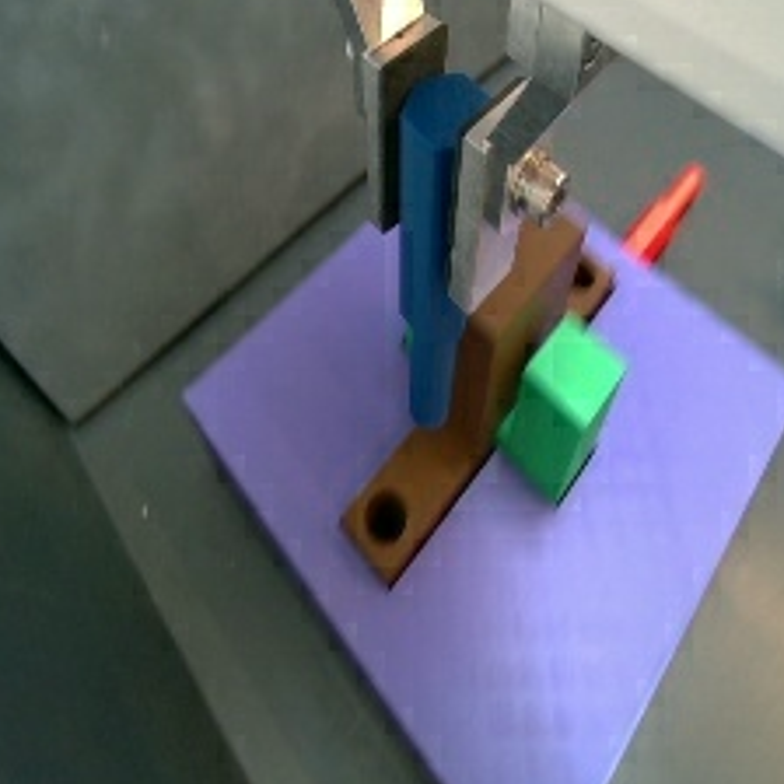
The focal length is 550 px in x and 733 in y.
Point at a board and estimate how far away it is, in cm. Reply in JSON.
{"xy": [281, 421], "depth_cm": 27.7}
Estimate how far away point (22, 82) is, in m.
0.313
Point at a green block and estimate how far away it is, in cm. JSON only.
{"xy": [558, 414], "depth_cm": 22.1}
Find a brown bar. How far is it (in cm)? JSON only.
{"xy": [495, 369], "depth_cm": 21.6}
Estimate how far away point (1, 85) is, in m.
0.308
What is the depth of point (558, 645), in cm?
22.7
